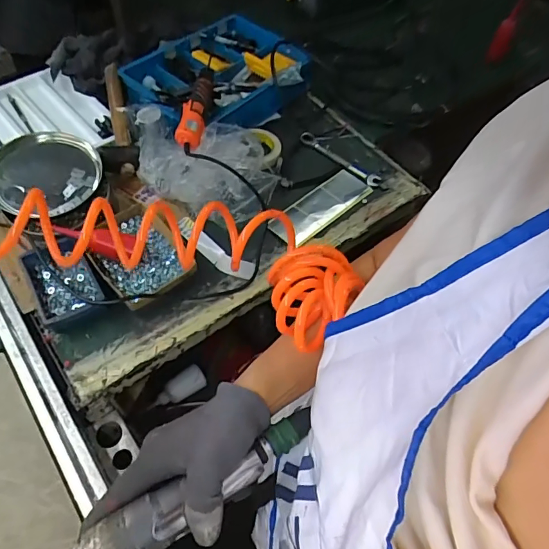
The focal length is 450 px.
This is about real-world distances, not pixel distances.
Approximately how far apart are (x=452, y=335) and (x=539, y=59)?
1578 mm

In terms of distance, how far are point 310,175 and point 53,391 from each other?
63.0cm

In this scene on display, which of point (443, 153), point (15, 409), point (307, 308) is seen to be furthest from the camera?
point (443, 153)

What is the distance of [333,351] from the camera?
0.945 feet

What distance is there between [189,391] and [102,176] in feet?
1.741

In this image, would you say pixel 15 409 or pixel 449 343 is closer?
pixel 449 343

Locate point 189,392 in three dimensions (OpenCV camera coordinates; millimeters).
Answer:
(-204, 284, 1074)

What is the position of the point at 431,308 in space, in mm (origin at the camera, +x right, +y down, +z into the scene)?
(84, 18, 238)

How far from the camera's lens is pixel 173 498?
0.333 meters

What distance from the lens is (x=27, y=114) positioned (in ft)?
3.198

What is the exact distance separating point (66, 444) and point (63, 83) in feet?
2.585

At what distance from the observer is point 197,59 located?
3.377 feet

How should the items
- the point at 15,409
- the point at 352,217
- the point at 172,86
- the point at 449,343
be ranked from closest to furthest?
the point at 449,343, the point at 15,409, the point at 352,217, the point at 172,86

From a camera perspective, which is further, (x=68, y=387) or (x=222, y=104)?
(x=222, y=104)

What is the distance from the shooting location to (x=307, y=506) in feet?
1.015

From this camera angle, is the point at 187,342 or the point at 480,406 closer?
the point at 480,406

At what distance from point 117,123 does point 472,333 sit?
2.823 ft

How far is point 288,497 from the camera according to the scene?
35.1cm

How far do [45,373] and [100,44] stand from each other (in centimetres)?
80.7

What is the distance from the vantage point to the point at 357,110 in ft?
3.608

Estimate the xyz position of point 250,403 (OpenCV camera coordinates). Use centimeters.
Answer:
(-1.9, 10.2, 35.4)

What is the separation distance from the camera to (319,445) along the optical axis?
0.912ft

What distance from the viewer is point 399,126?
107.0 cm
